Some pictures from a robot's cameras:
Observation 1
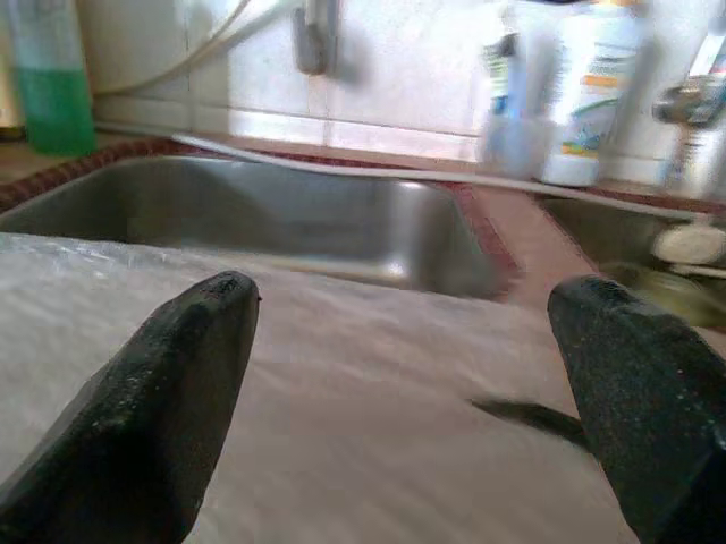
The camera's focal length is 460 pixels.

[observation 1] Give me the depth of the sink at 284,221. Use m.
0.594
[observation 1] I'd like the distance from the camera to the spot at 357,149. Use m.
0.639
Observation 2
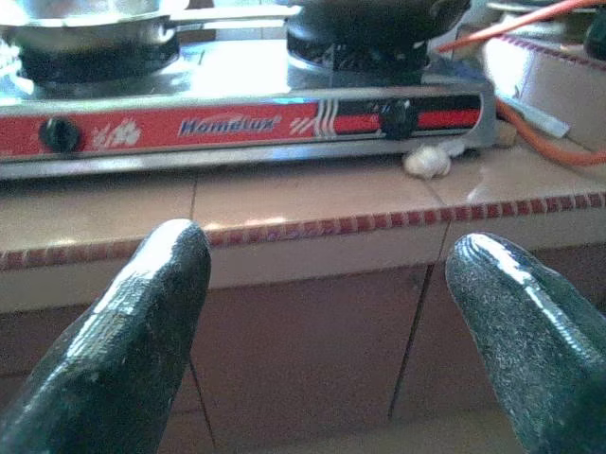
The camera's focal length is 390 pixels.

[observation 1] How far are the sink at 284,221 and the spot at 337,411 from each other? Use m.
0.450
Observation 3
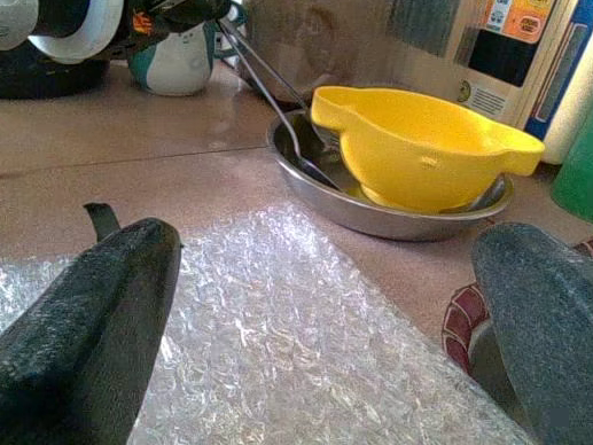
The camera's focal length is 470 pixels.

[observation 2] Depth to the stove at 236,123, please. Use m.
0.432
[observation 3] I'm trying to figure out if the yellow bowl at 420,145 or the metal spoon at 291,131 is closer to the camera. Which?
yellow bowl
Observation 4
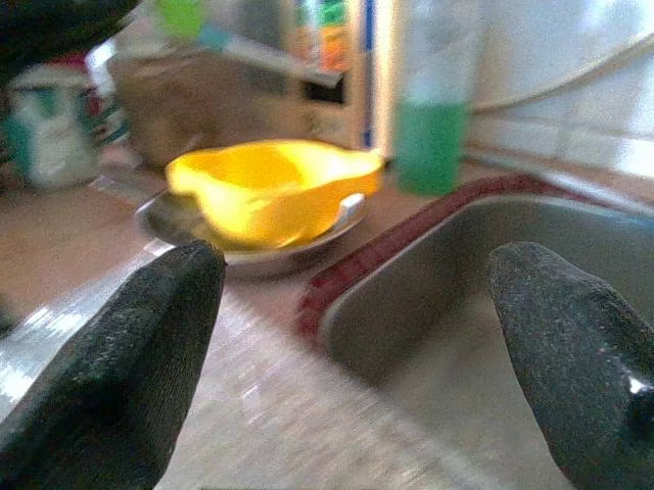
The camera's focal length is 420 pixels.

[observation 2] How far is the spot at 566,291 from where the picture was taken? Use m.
0.070
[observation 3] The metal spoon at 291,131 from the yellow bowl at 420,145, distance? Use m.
0.097
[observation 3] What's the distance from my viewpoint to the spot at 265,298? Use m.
0.188
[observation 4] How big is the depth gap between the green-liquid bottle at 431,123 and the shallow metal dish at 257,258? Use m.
0.090
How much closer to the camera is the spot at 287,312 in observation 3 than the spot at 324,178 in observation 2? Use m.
0.278
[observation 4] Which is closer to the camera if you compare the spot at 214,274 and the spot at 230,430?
spot at 214,274
